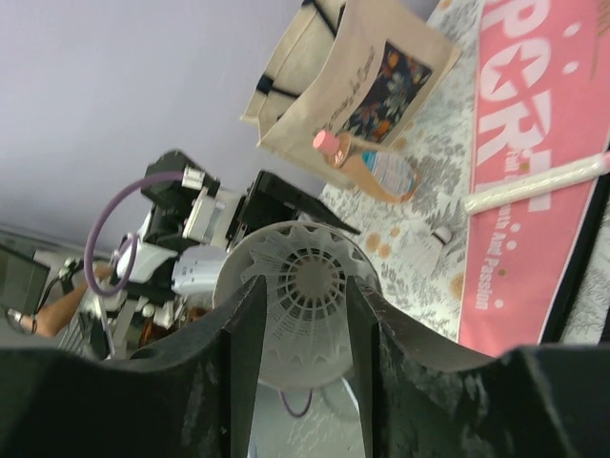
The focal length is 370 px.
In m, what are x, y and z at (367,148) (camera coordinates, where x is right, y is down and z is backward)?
(0.095, -0.136, -0.602)

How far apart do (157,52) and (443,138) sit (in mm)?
552

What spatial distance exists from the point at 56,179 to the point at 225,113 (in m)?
0.372

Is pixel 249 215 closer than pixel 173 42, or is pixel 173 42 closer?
pixel 249 215

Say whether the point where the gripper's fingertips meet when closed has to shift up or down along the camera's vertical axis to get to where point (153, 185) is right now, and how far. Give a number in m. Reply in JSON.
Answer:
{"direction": "up", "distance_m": 0.072}

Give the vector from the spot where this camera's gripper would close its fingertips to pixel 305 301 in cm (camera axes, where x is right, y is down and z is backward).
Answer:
(0.0, 1.4, -3.5)

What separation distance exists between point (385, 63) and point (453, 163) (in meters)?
0.202

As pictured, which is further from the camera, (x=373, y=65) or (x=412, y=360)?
(x=373, y=65)

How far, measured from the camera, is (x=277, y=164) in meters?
0.896

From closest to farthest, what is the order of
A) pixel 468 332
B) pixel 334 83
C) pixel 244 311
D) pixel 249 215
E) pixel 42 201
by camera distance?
pixel 244 311, pixel 249 215, pixel 468 332, pixel 334 83, pixel 42 201

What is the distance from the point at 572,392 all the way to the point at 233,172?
877mm

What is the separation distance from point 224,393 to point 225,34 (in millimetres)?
783

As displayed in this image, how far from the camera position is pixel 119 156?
0.774 m

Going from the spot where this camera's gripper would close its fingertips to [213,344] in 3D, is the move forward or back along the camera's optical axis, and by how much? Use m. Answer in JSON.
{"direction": "back", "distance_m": 0.072}

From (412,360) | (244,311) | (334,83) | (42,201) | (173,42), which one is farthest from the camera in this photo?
(42,201)

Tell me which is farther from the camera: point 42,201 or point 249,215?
point 42,201

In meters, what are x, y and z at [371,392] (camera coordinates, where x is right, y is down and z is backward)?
(0.015, 0.037, -0.087)

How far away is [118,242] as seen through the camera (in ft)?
2.869

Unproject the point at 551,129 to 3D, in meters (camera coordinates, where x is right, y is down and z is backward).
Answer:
(0.315, -0.134, -0.479)

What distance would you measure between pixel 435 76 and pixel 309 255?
25.05 inches

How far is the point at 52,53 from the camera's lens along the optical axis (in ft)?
2.130

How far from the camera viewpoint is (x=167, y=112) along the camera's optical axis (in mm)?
760

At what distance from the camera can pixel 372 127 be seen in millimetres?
688

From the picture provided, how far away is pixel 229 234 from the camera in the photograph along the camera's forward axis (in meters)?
0.399

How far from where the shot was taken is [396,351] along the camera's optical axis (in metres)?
0.073

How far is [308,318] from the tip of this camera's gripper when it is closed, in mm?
37

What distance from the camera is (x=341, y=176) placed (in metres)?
0.770
